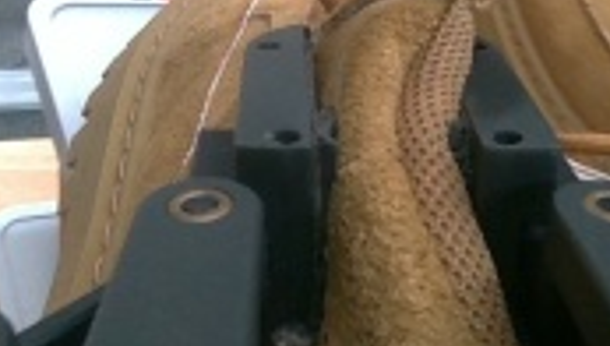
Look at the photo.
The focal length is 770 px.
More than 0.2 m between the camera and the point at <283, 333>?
No

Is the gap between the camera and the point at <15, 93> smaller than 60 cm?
No

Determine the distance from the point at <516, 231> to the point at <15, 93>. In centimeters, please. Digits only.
133.2

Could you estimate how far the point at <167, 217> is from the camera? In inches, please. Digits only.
3.0

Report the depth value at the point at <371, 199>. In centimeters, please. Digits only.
8.8

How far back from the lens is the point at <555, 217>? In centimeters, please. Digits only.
7.7

